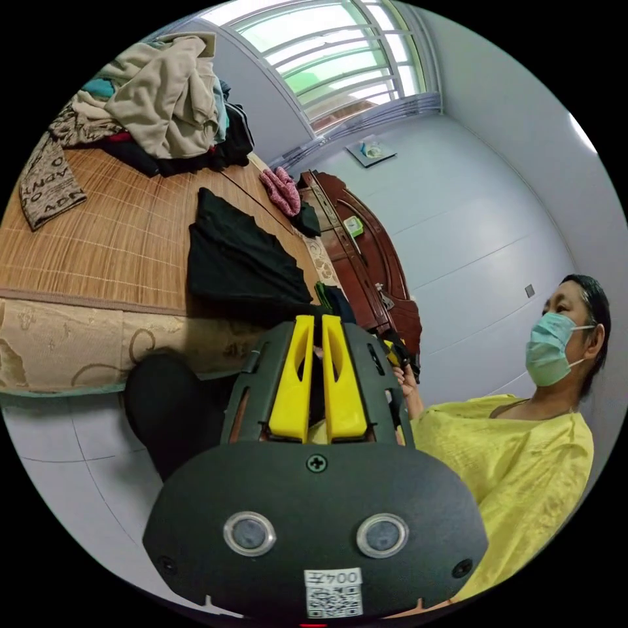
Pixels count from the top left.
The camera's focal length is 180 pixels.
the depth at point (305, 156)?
~2.10 m
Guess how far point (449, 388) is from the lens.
~1.40 m
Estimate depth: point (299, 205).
~1.33 m
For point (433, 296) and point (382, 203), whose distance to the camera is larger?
point (382, 203)
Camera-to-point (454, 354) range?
~1.41 m
